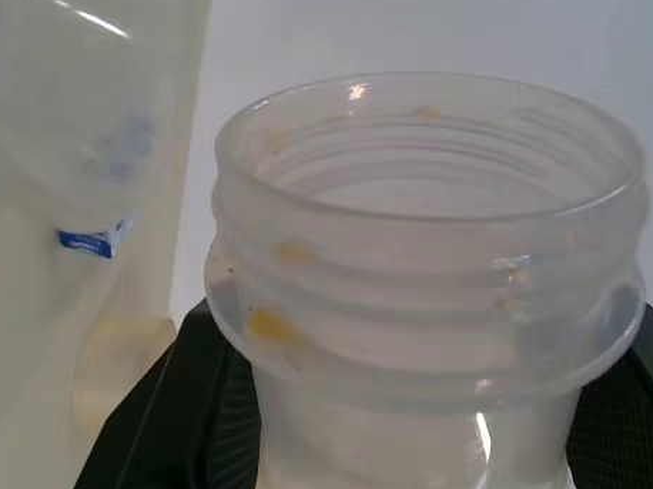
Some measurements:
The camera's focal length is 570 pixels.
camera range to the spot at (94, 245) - 37cm
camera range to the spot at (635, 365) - 7cm
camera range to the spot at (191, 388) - 7cm
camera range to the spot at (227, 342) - 7cm
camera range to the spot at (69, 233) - 37cm
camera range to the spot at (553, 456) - 8cm
